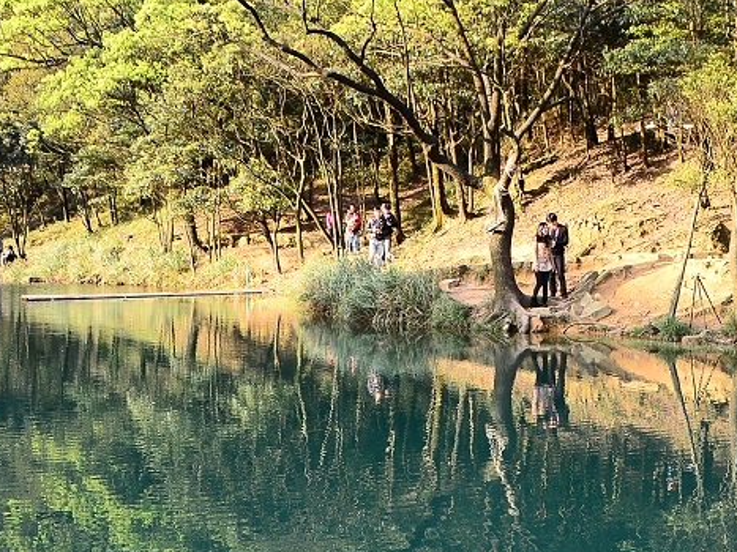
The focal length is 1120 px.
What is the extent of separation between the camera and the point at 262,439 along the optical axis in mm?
11540

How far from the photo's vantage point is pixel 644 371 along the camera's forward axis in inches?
596

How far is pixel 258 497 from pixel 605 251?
51.9 feet

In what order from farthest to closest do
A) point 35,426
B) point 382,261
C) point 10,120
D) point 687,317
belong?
point 10,120
point 382,261
point 687,317
point 35,426

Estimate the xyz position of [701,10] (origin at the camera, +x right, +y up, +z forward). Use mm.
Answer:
(6582, 5250, 21711)

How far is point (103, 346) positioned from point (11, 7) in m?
17.0

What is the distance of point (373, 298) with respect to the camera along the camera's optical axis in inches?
796

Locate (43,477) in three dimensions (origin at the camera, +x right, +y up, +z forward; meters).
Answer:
(-2.80, -1.73, 9.92)

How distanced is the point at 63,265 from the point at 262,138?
8.63 meters

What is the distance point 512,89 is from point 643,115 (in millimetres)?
3222

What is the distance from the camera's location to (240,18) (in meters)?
22.7

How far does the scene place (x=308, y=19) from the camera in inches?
683

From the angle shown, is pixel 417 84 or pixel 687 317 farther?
pixel 417 84

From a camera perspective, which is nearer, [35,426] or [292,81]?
[35,426]

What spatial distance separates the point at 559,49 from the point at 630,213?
403 cm

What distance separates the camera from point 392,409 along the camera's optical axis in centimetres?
1298

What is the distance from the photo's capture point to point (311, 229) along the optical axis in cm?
3259

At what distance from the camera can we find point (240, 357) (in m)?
17.2

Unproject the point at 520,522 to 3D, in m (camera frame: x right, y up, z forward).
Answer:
(1.14, -1.84, 8.48)

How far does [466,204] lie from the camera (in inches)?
1106

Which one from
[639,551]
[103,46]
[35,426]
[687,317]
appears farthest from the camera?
[103,46]

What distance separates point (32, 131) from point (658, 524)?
3088cm

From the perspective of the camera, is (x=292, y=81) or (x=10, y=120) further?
(x=10, y=120)
